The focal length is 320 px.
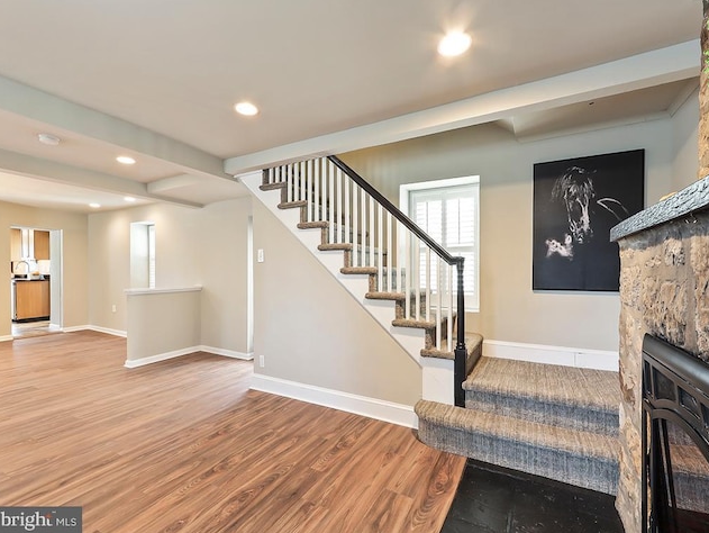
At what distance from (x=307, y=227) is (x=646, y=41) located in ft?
8.63

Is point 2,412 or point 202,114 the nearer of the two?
point 202,114

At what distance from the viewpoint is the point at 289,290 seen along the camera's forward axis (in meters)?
3.34

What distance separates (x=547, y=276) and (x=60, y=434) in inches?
172

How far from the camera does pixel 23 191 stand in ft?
15.8

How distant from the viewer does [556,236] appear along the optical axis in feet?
9.70

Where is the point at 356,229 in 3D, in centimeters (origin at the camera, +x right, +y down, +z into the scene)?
(2, -35, 304)

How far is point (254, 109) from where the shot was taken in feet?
7.64

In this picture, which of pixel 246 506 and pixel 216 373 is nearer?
pixel 246 506

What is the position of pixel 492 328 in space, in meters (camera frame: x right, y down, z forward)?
(1.41, 0.64, 3.25)

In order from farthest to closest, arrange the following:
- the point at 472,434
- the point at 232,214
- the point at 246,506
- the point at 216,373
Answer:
1. the point at 232,214
2. the point at 216,373
3. the point at 472,434
4. the point at 246,506

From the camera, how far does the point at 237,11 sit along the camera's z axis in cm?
145

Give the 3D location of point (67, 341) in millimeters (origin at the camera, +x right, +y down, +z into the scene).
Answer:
(-5144, 1339, 5665)

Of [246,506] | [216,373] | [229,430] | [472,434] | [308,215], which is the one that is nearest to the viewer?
[246,506]

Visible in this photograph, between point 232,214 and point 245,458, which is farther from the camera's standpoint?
point 232,214

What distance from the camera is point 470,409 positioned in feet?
8.03

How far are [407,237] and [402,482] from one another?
72.9 inches

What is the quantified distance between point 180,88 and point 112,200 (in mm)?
4592

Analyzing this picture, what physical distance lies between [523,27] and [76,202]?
23.4 ft

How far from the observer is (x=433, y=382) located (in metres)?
2.60

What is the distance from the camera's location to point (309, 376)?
3.22 metres

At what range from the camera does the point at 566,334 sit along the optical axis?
9.71ft

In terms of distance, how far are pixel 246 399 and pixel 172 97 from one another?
9.02ft
